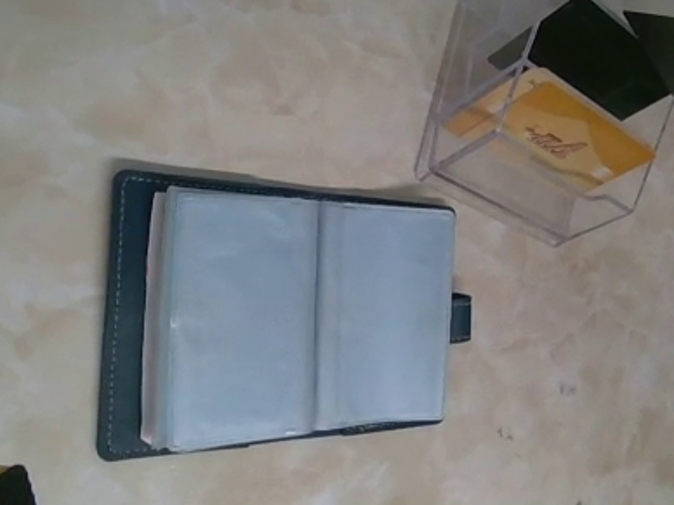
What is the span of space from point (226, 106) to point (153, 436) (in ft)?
0.418

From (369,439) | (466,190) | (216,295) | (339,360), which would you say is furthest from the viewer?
(466,190)

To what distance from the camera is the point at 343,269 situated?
0.287 m

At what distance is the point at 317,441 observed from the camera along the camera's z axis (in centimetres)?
29.3

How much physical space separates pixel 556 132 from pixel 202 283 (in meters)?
0.179

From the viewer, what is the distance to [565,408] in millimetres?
378

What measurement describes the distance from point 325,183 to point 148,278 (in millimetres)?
88

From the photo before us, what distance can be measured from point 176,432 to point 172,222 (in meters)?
0.076

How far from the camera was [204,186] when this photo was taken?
0.265 meters

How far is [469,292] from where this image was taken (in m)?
0.339

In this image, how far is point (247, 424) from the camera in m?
0.264

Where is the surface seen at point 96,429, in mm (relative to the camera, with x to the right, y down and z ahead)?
(-85, 63, 245)

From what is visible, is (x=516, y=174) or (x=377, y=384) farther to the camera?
(x=516, y=174)

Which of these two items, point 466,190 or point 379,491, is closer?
point 379,491

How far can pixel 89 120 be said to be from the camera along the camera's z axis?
0.800ft

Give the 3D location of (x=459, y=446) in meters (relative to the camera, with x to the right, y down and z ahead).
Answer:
(0.061, 0.096, 0.336)

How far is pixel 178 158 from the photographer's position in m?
0.261

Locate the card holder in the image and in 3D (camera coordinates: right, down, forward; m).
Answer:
(280,321), at (-0.022, 0.028, 0.272)
